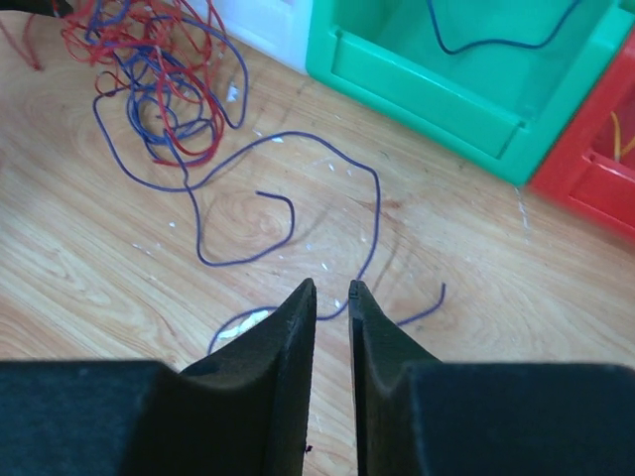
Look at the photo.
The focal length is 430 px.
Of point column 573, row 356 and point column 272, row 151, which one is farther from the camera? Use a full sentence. As for point column 272, row 151 and point column 573, row 356, the farther away is point column 272, row 151.
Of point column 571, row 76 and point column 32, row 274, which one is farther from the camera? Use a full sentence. As for point column 32, row 274 and point column 571, row 76, the farther away is point column 32, row 274.
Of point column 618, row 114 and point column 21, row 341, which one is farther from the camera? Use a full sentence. As for point column 21, row 341 and point column 618, row 114, the farther away is point column 21, row 341.
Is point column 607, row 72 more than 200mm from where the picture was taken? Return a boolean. False
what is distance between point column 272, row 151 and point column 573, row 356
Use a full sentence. Measured point to point, point column 272, row 151 and point column 573, row 356 are 190mm apart.
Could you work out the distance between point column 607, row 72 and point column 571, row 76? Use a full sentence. The Euclidean distance from point column 607, row 72 to point column 571, row 76 measures 11mm.
